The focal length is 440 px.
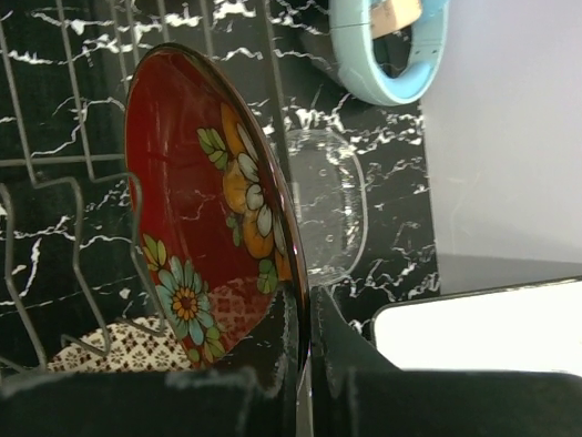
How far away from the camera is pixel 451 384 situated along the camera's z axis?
0.106 ft

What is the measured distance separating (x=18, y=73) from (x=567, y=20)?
0.513m

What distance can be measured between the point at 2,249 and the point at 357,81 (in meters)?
0.333

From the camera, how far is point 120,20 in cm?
29.3

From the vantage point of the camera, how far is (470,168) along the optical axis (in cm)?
55.9

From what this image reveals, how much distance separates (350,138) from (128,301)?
0.288m

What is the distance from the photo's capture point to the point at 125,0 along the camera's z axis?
29.7 centimetres

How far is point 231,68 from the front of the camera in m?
0.358

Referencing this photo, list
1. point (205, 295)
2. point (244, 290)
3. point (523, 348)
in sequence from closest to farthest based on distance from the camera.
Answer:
point (244, 290)
point (205, 295)
point (523, 348)

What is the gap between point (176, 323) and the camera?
0.233 m

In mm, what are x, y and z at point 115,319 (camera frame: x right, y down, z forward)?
(-102, 59, 255)

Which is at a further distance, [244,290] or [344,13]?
[344,13]

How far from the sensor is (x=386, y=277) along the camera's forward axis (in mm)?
516

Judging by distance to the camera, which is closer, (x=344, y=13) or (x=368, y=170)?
(x=344, y=13)

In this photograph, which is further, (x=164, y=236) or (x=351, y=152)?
(x=351, y=152)

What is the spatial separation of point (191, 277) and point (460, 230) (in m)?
0.459

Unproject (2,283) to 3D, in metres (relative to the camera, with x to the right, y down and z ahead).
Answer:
(-0.158, 0.036, 0.241)

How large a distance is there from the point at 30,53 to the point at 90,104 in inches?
1.56

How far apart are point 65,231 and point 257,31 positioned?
23.0cm

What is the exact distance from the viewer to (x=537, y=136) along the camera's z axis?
1.631 feet

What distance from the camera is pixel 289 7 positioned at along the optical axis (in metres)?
0.409

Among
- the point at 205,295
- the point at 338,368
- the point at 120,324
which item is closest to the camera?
the point at 338,368

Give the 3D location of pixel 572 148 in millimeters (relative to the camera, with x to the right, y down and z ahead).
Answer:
(317, -79, 474)
